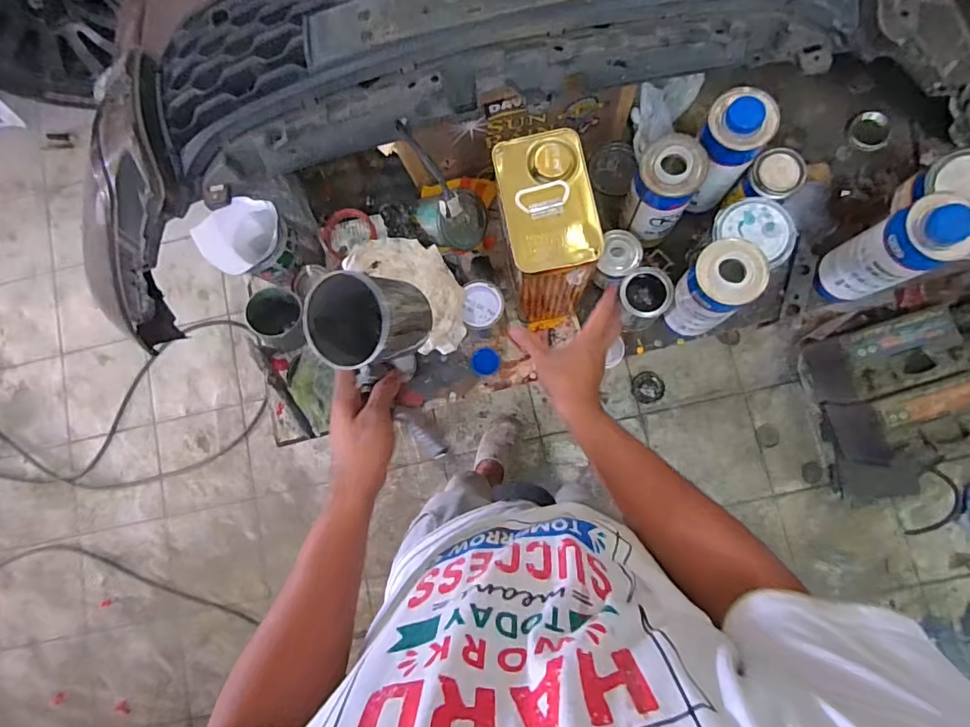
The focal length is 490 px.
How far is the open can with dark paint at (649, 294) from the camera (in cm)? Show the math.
Endpoints: (646, 266), (646, 329)
Physical size ≈ 9.5 cm
Size in pixels = 329 − 266 = 63 px
Distance = focal length × physical size / size in pixels = 490 × 9.5 / 63 = 73.9 cm
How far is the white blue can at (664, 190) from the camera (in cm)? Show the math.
Endpoints: (692, 136), (632, 233)
Physical size ≈ 15.9 cm
Size in pixels = √((692 − 632)² + (233 − 136)²) = 114 px
Distance = focal length × physical size / size in pixels = 490 × 15.9 / 114 = 68.3 cm
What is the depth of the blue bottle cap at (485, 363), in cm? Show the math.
Endpoints: (470, 361), (501, 361)
Physical size ≈ 5.0 cm
Size in pixels = 501 − 470 = 31 px
Distance = focal length × physical size / size in pixels = 490 × 5.0 / 31 = 79.0 cm
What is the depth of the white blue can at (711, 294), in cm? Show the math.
Endpoints: (664, 321), (763, 252)
Physical size ≈ 16.2 cm
Size in pixels = √((763 − 664)² + (321 − 252)²) = 121 px
Distance = focal length × physical size / size in pixels = 490 × 16.2 / 121 = 65.6 cm
